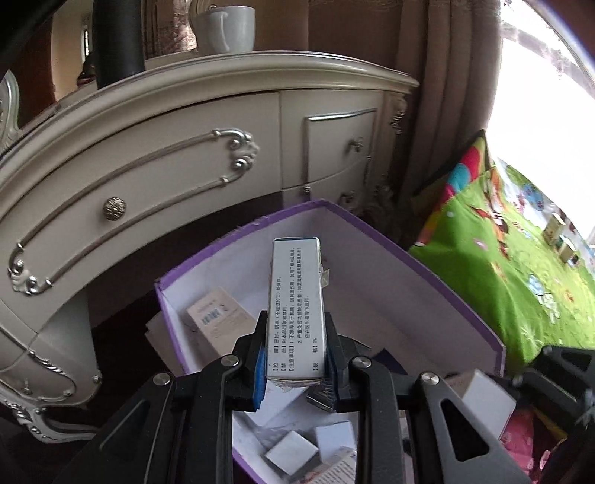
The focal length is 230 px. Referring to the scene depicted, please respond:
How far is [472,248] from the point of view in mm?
211

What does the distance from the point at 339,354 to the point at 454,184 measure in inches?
12.86

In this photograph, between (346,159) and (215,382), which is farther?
(346,159)

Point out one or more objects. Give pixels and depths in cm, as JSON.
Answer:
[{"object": "purple bin", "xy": [403, 298], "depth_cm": 26.2}, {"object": "slim carton", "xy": [295, 298], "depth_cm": 10.3}]

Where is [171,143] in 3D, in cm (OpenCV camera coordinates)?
(-13.1, -12.1, 19.9)

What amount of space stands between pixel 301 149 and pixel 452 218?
0.744 ft

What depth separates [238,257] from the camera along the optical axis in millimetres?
276

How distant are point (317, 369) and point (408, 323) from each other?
242 mm

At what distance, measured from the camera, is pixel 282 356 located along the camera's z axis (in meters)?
0.086

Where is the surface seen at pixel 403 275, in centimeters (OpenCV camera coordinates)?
(12.9, 2.2, 24.7)

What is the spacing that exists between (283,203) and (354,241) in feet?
0.421

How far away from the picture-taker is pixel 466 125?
1.143 feet

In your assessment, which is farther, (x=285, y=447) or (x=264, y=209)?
(x=264, y=209)

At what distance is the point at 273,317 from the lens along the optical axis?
97 mm

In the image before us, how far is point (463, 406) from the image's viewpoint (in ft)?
0.156

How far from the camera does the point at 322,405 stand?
21.1 cm

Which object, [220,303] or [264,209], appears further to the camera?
[264,209]

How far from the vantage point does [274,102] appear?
0.232 m
